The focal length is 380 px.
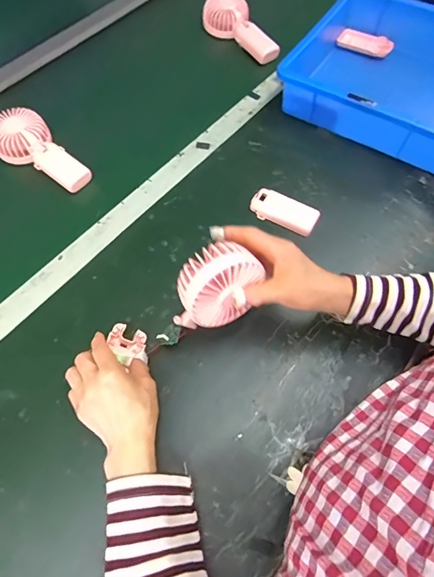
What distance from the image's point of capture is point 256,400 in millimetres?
437

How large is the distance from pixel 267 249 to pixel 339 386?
0.19 metres

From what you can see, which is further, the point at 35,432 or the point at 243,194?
the point at 243,194

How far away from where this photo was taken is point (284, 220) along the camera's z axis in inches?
21.12

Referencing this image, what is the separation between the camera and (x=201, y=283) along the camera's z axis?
1.178 feet

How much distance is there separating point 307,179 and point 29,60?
689 mm

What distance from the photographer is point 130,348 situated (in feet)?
1.50

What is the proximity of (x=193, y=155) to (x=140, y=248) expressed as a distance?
0.615ft

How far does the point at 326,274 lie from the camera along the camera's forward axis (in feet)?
1.27

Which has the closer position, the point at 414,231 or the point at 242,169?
the point at 414,231

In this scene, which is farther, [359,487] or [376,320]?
[376,320]

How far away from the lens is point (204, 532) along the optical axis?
37.7 centimetres

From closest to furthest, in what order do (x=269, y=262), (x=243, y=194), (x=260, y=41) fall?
(x=269, y=262)
(x=243, y=194)
(x=260, y=41)

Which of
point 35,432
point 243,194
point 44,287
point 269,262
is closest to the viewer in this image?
point 269,262

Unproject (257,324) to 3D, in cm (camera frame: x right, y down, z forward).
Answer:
(5.0, 4.5, 47.8)

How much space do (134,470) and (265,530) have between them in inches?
5.89

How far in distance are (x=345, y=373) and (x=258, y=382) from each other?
10.3cm

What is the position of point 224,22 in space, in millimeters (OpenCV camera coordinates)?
(14, -512, 732)

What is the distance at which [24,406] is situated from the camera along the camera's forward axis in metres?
0.43

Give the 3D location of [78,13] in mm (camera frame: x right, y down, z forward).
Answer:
(-405, -805, 1109)

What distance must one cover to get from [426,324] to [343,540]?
0.23 m

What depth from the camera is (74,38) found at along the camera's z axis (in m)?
0.88

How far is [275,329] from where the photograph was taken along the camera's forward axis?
0.48m
